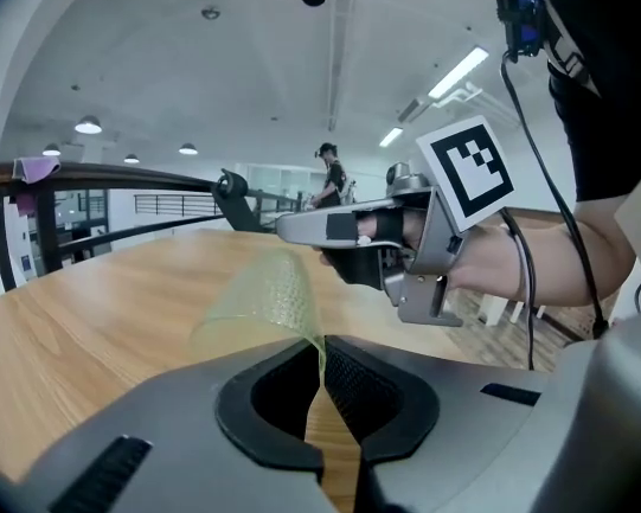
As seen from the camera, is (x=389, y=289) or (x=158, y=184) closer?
(x=389, y=289)

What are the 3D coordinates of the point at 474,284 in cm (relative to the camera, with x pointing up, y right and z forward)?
(-2.6, 13.5, 12.9)

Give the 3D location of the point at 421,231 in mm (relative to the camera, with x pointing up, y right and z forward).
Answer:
(17, 73, 118)

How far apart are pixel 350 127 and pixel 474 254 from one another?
18.844ft

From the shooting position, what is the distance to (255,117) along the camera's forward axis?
3.941 m

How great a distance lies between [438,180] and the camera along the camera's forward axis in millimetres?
94

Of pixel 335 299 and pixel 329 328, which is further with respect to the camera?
pixel 335 299

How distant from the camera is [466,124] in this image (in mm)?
84

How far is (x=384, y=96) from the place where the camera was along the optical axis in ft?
9.315

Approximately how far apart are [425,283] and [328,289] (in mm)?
256

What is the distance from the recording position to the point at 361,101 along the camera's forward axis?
3.143 metres

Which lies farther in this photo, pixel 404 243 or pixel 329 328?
pixel 329 328

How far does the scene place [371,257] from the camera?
0.161 m

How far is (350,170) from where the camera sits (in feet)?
16.930

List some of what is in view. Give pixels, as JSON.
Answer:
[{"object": "cup", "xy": [261, 302]}]

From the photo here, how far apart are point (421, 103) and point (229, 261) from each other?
3.521m

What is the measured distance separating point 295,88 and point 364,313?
4.481 m

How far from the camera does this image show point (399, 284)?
144mm
